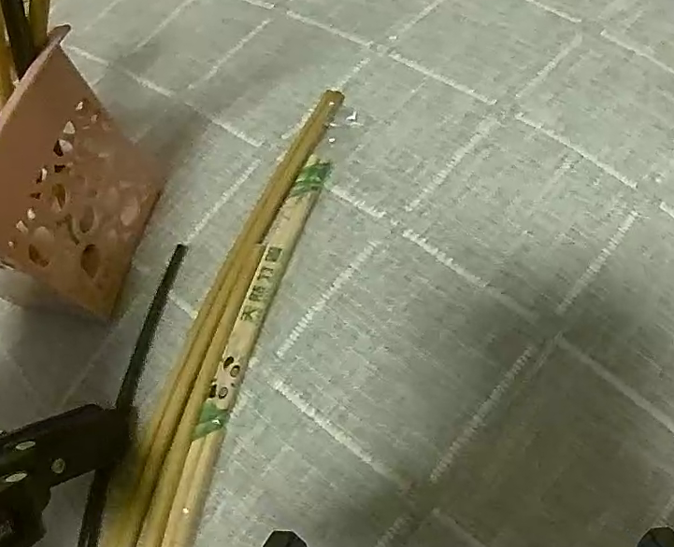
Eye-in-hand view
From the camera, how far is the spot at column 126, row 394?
21.8 cm
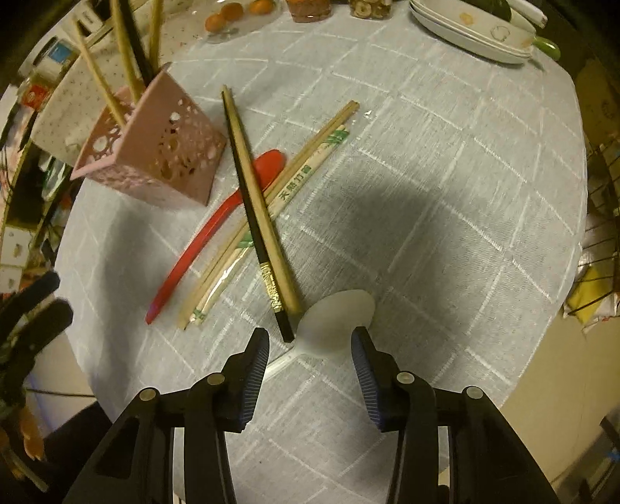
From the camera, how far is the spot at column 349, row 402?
14.4 cm
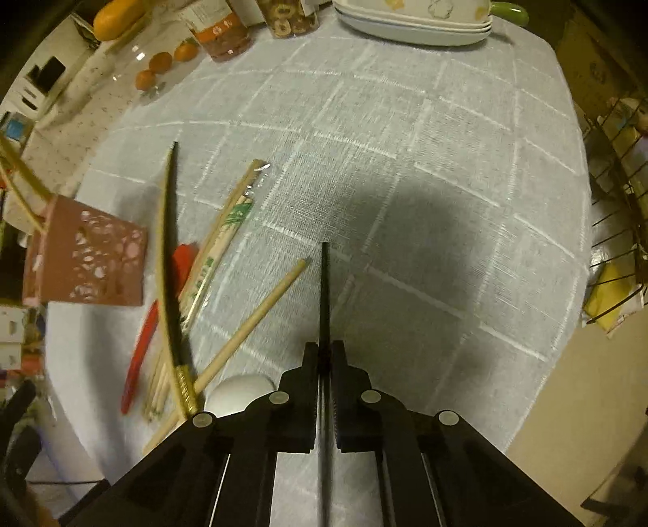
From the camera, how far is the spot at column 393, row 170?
13.6 cm
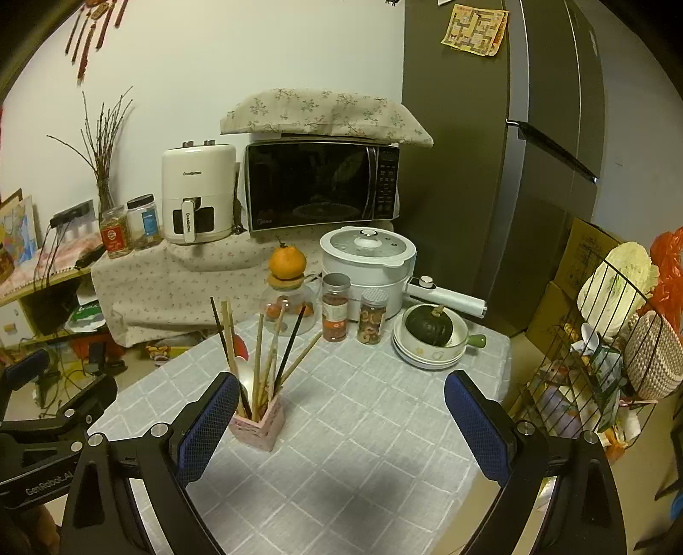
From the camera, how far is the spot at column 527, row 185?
56.3 cm
